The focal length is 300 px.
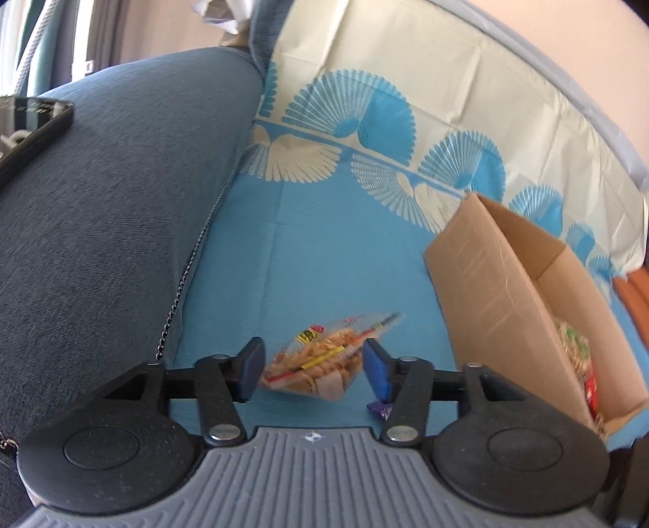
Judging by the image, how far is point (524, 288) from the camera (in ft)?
0.80

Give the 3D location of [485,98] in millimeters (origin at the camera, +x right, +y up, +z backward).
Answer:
(389, 394, -527)

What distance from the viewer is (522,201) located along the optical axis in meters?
0.66

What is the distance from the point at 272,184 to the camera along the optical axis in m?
0.44

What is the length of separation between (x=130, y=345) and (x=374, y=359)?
0.398ft

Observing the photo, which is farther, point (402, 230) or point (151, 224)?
point (402, 230)

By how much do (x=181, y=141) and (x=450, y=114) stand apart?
57.8 centimetres

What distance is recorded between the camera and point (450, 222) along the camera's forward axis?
39.7cm

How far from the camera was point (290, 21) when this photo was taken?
0.42 metres

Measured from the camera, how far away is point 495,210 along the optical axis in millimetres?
379

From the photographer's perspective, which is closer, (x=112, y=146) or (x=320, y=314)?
(x=112, y=146)

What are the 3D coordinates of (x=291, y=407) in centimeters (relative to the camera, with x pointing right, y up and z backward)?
(-2.0, -10.8, -22.4)

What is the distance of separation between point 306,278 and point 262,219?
10.7 centimetres

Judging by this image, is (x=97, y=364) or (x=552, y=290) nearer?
(x=97, y=364)

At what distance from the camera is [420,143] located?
1.872 ft

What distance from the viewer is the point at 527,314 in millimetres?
232

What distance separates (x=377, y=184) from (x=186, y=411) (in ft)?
1.65

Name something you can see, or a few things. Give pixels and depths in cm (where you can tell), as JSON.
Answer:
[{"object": "dark phone", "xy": [29, 135]}, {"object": "denim-blue armrest", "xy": [102, 227], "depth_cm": 11.1}]
